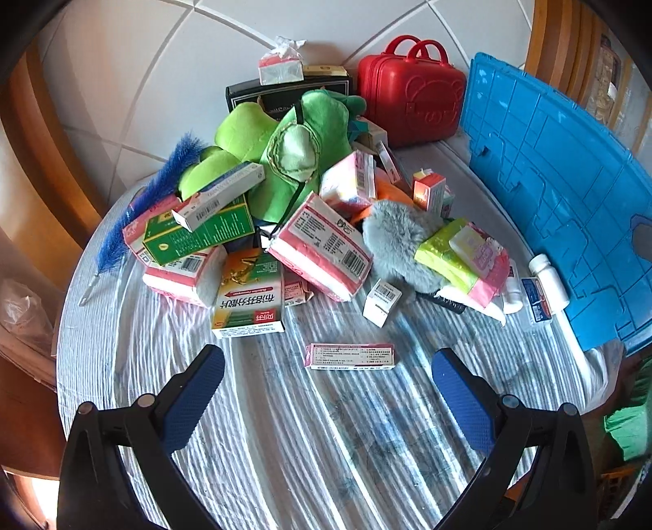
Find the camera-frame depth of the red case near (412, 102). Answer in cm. 43.1
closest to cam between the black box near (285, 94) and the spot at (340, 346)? spot at (340, 346)
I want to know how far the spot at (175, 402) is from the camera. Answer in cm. 6.7
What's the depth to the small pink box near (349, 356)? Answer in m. 0.281
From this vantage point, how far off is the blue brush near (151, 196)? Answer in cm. 33.0
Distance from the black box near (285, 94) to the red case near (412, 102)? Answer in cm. 27.5
